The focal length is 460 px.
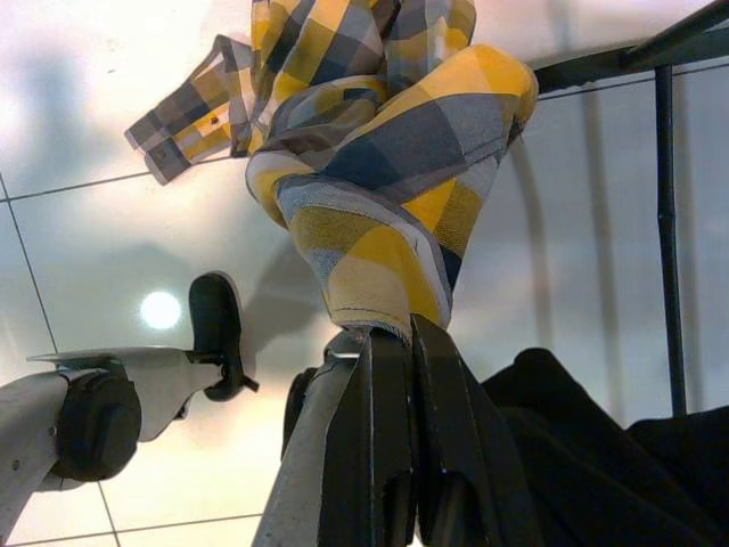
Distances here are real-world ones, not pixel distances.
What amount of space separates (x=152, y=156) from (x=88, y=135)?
4.21 inches

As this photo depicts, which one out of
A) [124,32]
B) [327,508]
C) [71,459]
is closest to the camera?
[327,508]

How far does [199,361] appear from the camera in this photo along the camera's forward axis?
22.33 inches

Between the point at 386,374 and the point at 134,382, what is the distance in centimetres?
40.2

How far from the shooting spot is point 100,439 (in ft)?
1.090

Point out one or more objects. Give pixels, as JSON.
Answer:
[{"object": "plaid shirt", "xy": [376, 170]}]

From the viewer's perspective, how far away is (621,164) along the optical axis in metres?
0.622

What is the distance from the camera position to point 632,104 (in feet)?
1.985

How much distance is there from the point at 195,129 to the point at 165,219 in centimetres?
13.6

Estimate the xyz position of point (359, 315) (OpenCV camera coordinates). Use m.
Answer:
(-0.001, 0.011, 0.103)

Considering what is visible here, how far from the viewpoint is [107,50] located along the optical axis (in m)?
0.615

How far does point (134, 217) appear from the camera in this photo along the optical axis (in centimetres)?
65.6

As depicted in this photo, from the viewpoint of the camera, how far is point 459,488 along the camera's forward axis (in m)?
0.066

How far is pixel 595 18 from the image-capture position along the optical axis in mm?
585

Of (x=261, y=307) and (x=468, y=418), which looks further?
(x=261, y=307)

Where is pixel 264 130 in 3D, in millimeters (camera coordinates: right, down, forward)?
(-121, -165, 555)

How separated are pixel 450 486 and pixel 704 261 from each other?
0.733 metres

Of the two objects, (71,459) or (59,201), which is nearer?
(71,459)
